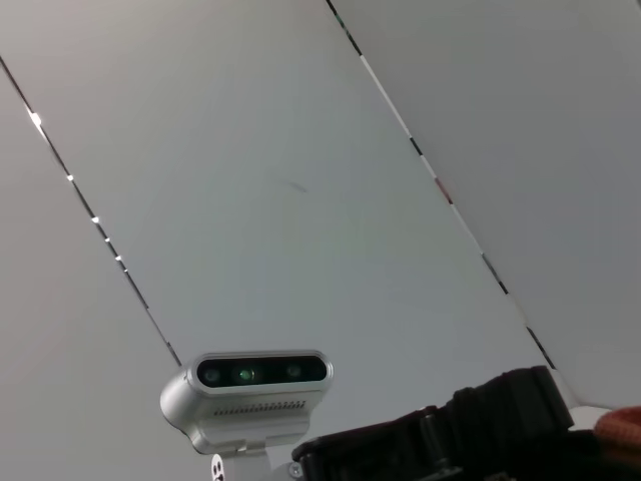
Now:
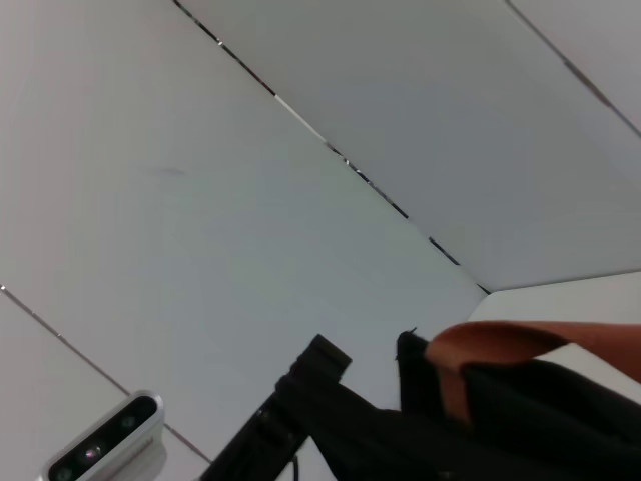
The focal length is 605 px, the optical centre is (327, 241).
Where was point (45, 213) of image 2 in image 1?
[172, 190]
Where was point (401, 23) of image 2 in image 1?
[581, 102]
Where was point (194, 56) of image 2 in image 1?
[351, 85]
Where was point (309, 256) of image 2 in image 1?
[402, 307]
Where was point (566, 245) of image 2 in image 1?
out of view
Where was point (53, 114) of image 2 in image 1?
[209, 102]
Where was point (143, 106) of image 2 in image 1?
[290, 118]
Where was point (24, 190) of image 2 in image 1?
[161, 163]
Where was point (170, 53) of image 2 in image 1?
[330, 77]
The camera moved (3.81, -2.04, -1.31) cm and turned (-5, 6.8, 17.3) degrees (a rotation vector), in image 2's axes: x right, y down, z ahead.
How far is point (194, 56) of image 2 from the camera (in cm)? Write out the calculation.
Match in image 1: (351, 85)
Lens distortion: small
With the camera's turn undone = (351, 85) rotated by (5, -6.8, -17.3) degrees = (222, 38)
Disparity in x = 222 - 194 = 28 px
Pixels from centre = 222 - 327 = -105 px
Depth = (focal length * move right - pixels from centre * move ahead) / disparity = (605 * 3.81 - (-105) * (-1.31)) / 28 = (2305.05 - 137.55) / 28 = 2167.5 / 28 = 77.4 cm
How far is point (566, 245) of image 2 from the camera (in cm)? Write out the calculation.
Match in image 1: out of view, so can't triangulate
Estimated depth: about 64.1 cm
